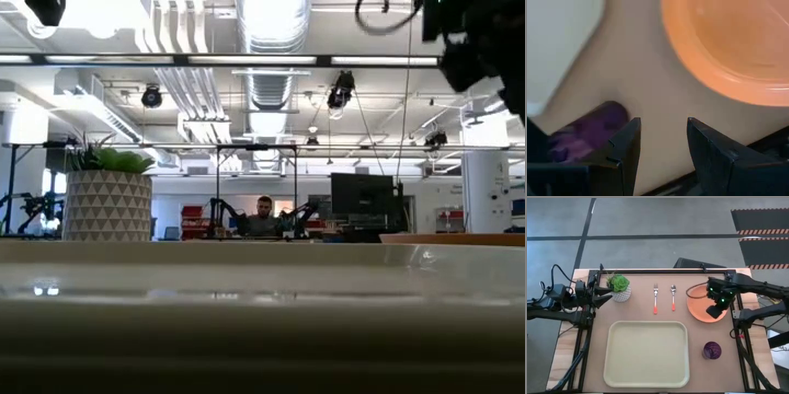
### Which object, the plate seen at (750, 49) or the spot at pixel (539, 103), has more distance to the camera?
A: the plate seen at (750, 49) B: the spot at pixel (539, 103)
B

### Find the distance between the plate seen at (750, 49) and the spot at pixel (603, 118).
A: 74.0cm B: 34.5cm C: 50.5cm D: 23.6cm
D

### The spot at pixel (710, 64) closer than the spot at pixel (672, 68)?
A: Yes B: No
A

